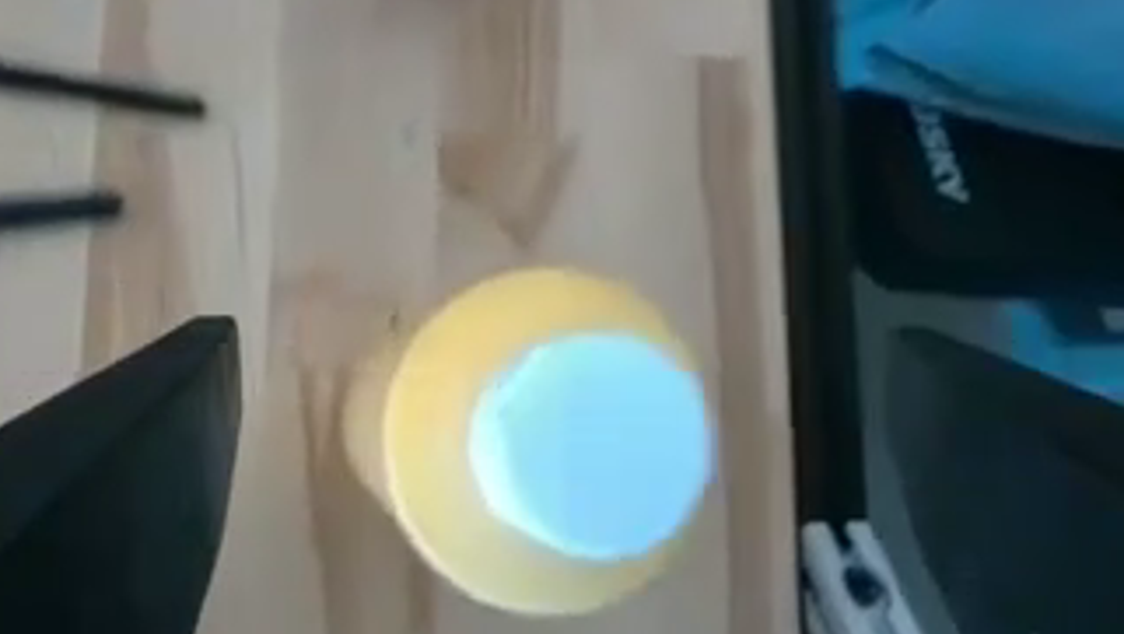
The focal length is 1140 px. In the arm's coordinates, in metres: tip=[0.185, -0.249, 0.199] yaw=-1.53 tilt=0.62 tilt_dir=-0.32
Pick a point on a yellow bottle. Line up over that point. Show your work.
Yellow bottle: at (537, 450)
Spot straight below the gripper: (502, 380)
Offset right in the image ≈ 0.004 m
Offset up in the image ≈ -0.008 m
Image right, in the arm's axes = (cos(yaw), sin(yaw)) = (cos(-1.53), sin(-1.53)) = (0.041, -0.999)
Image up, in the arm's axes = (-sin(yaw), cos(yaw)) = (0.999, 0.041)
Move = offset right * image right + offset up * image up = 0.004 * (0.041, -0.999) + (-0.008) * (0.999, 0.041) = (-0.008, -0.004) m
New position = tip + move = (0.185, -0.249) + (-0.008, -0.004) = (0.177, -0.253) m
Distance to move = sqrt((-0.008)^2 + (-0.004)^2) = 0.009 m
Lined up to begin with (within 0.02 m)? 0.009 < 0.02, so yes
